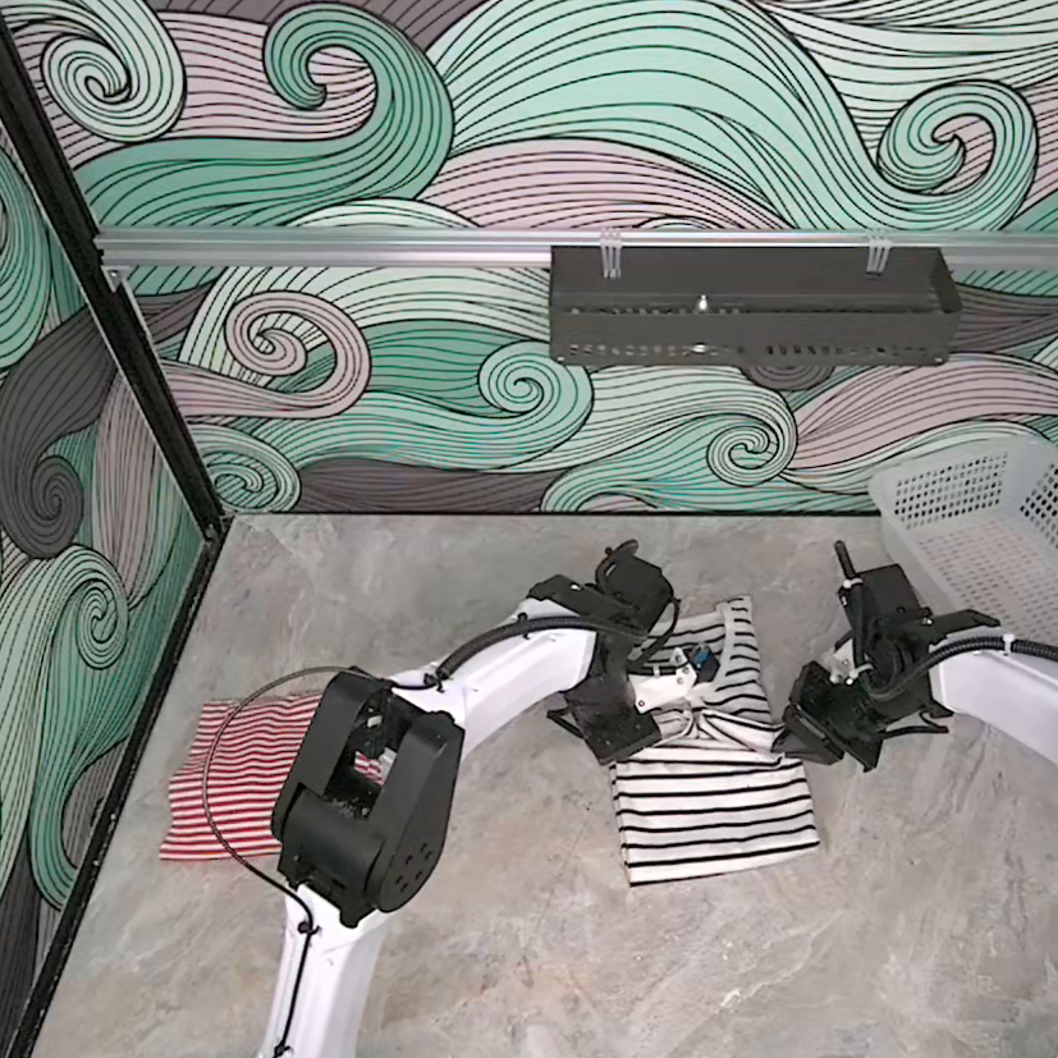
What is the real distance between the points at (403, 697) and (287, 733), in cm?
47.5
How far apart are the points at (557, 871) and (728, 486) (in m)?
0.569
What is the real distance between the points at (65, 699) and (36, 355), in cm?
34.7
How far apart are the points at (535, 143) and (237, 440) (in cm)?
54.8
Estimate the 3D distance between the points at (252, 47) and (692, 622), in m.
0.732
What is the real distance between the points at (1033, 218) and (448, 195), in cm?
60.1
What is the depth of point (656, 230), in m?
0.973
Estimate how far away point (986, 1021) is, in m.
0.831
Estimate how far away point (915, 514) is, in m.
1.190
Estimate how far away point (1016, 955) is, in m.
0.871
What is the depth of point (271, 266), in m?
1.010
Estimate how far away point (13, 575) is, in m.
0.877
